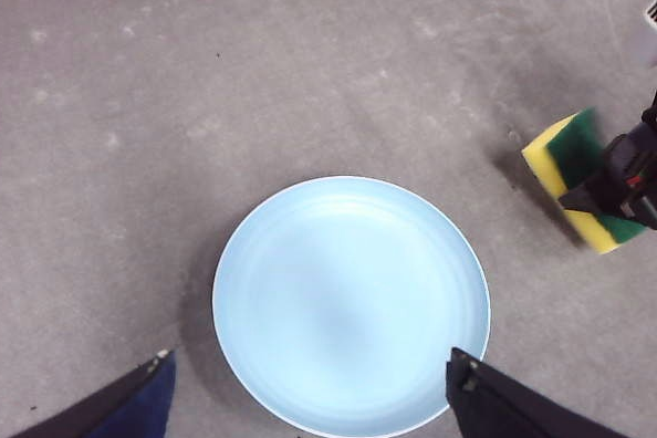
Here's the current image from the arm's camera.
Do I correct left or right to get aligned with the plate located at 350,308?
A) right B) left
A)
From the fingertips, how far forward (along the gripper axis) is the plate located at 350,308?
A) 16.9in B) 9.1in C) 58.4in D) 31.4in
B)
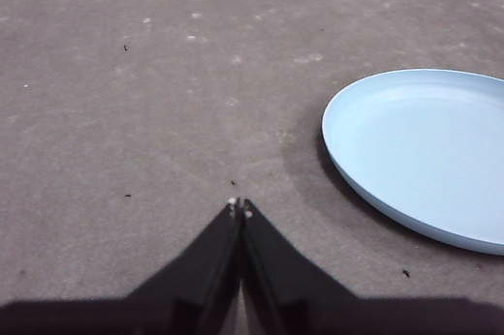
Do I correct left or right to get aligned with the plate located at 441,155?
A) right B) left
A)
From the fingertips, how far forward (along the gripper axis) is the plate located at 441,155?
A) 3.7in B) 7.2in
B)
